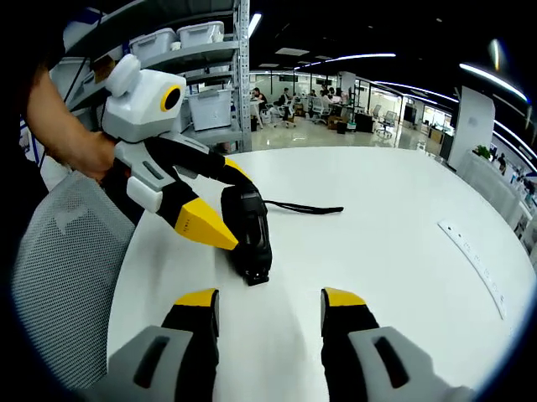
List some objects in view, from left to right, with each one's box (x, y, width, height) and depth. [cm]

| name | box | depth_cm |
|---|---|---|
| gray plastic storage bin | [172, 98, 20, 35] | 103.0 |
| gray plastic storage bin | [188, 89, 44, 42] | 94.0 |
| office chair | [271, 96, 25, 32] | 413.0 |
| office chair | [311, 97, 19, 28] | 433.8 |
| office chair | [379, 111, 18, 26] | 409.4 |

